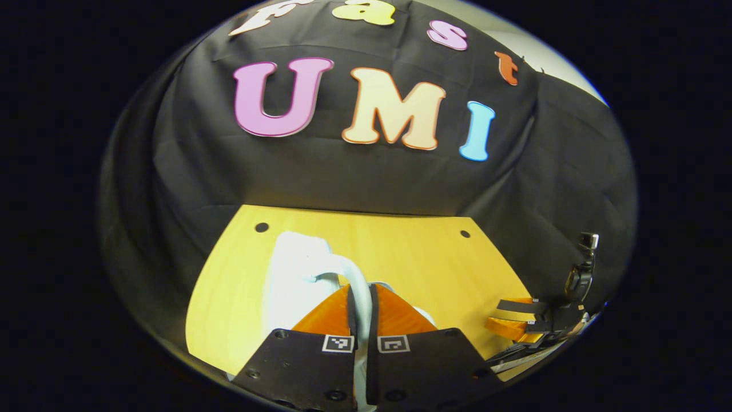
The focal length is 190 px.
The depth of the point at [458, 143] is sixty-two centimetres.
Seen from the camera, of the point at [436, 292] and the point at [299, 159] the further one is the point at [299, 159].
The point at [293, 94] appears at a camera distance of forty centimetres.
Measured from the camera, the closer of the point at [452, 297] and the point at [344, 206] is the point at [452, 297].
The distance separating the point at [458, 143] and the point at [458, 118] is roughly twelve centimetres.
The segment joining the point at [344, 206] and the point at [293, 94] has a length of fifty centimetres.
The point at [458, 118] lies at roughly fifty-five centimetres from the camera.
